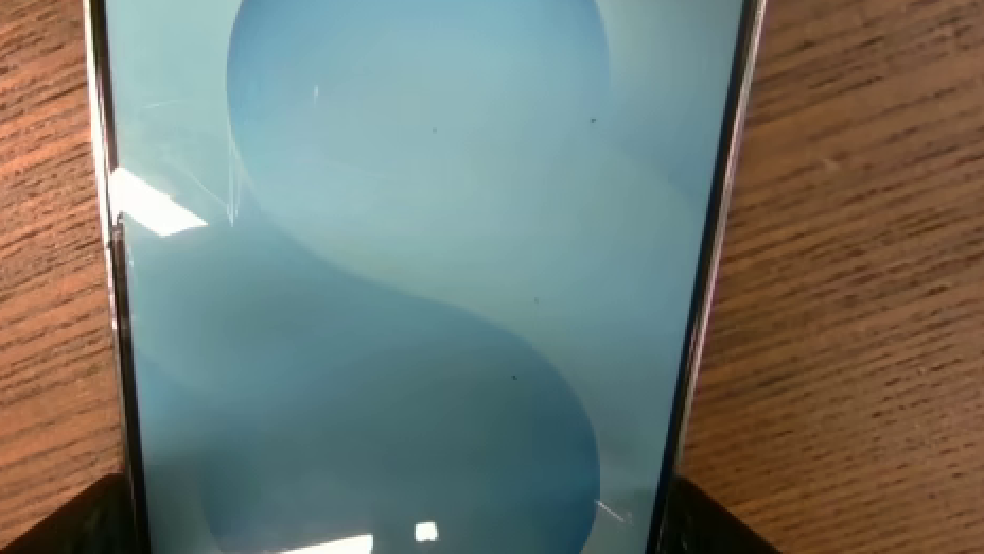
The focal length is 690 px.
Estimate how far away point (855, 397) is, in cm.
9.4
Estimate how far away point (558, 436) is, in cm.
8.7
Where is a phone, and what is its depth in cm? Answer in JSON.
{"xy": [423, 71], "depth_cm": 7.4}
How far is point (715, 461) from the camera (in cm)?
9.7
